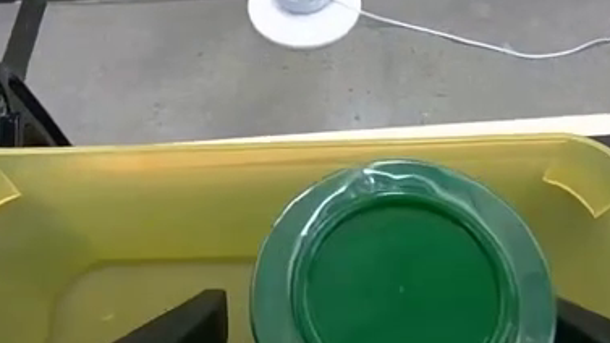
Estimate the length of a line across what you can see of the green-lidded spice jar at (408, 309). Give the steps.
Real size ≈ 4.5 cm
Endpoints: (251, 309), (554, 309)
Size in the image = 554 − 251 = 303 px
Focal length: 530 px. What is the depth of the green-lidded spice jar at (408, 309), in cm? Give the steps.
Depth = focal length × real size ÷ size in the image = 530 × 4.5 ÷ 303 = 7.9 cm
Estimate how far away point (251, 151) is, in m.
0.14
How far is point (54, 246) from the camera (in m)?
0.17
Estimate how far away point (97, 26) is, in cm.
137.4
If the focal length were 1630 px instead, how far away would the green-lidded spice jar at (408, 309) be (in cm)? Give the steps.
Depth = focal length × real size ÷ size in the image = 1630 × 4.5 ÷ 303 = 24.2 cm
